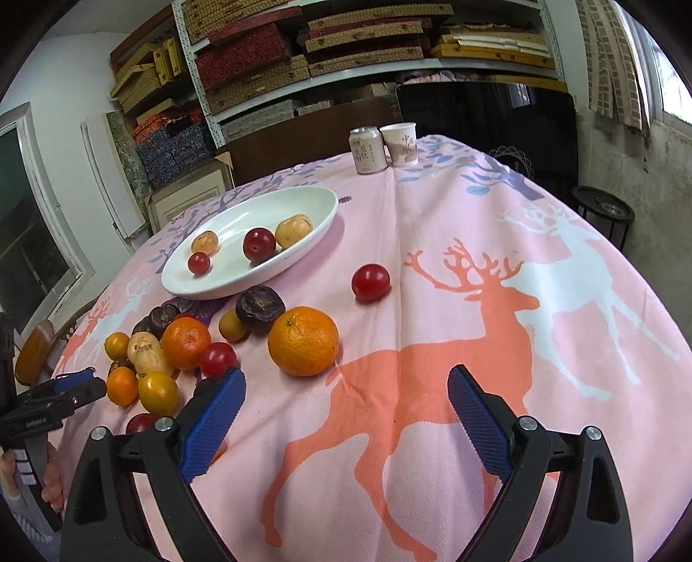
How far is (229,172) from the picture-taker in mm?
1143

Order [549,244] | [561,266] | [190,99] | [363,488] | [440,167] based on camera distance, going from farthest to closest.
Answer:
1. [190,99]
2. [440,167]
3. [549,244]
4. [561,266]
5. [363,488]

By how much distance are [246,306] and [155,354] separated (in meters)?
0.099

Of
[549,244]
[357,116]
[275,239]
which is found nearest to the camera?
[549,244]

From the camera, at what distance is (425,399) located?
0.140 metres

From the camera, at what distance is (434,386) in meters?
0.144

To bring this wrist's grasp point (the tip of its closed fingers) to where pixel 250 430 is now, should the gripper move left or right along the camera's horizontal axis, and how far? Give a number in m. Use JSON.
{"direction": "left", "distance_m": 0.064}

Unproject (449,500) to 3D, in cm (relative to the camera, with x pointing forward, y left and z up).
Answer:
(9.2, -4.9, -9.8)

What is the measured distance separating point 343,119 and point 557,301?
1.209 m

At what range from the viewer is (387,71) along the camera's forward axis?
911 mm

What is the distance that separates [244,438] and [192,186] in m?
1.453

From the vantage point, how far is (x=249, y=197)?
1.867ft

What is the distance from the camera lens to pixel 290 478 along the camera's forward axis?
4.69 inches

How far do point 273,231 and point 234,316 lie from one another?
0.601 feet

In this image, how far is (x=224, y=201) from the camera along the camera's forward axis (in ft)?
2.006

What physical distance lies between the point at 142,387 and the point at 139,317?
0.208 metres

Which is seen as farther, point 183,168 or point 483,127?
point 183,168

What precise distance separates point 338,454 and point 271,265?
0.170 meters

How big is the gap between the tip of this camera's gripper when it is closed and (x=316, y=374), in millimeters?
50

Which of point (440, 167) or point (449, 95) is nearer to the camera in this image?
point (440, 167)

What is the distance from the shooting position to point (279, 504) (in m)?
0.108

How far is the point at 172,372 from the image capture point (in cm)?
19.7

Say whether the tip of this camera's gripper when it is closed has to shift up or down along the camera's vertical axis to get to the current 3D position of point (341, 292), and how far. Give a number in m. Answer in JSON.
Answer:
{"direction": "up", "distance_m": 0.039}

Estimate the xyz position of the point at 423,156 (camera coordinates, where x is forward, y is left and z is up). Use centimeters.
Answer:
(49.3, -15.9, 29.3)

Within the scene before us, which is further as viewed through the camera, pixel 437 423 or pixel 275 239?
pixel 275 239

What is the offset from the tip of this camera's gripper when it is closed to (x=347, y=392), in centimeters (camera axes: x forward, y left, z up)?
(2.6, 0.1, -2.3)

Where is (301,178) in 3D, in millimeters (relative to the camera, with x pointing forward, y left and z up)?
(561, 106, 266)
